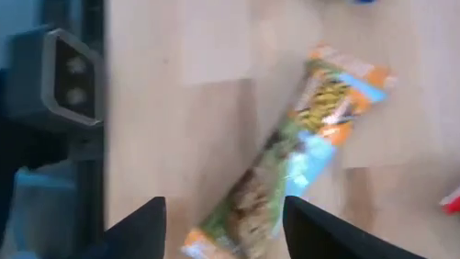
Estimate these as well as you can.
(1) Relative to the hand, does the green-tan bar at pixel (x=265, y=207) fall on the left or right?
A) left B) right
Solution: B
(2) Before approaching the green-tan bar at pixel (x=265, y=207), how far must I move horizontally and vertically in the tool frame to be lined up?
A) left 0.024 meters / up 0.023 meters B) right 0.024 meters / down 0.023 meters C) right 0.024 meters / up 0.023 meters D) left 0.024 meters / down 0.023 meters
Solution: B
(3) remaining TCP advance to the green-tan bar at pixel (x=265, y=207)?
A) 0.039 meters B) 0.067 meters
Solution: A
